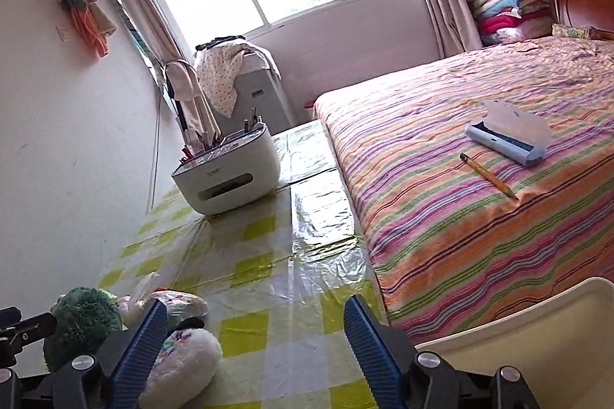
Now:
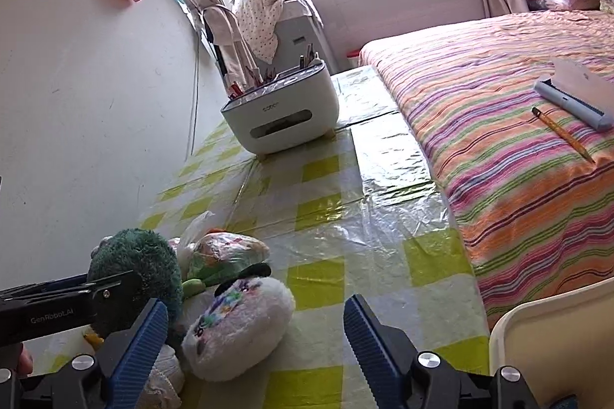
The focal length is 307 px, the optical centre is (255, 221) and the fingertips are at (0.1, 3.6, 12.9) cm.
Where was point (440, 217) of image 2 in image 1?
[356, 270]
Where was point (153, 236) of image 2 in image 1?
[94, 294]
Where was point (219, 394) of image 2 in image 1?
out of view
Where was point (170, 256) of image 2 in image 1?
[109, 311]
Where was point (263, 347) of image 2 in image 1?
[194, 386]
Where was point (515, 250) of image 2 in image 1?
[432, 293]
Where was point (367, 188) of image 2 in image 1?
[296, 246]
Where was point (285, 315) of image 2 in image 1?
[212, 360]
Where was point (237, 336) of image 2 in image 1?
[170, 376]
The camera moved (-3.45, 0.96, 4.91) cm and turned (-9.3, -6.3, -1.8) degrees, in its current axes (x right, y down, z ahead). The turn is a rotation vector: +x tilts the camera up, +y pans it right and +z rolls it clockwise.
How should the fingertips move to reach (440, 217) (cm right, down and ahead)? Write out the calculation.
In image 1: (356, 270)
Lens distortion: too large to triangulate
Depth ≈ 24.9 cm
Right of the camera ≈ 17.3 cm
Down from the camera ≈ -0.4 cm
Offset = (right, down, depth) − fingertips = (17.3, -0.4, 24.9) − (0.1, 3.6, 12.9) = (17.2, -4.0, 12.0) cm
Between the fingers? no
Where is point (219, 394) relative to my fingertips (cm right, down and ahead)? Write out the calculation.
In image 1: out of view, so can't triangulate
Depth ≈ 21.3 cm
Right of the camera ≈ -2.9 cm
Down from the camera ≈ 13.6 cm
Offset = (right, down, depth) − fingertips = (-2.9, 13.6, 21.3) − (0.1, 3.6, 12.9) = (-3.0, 10.0, 8.4) cm
Between the fingers? no
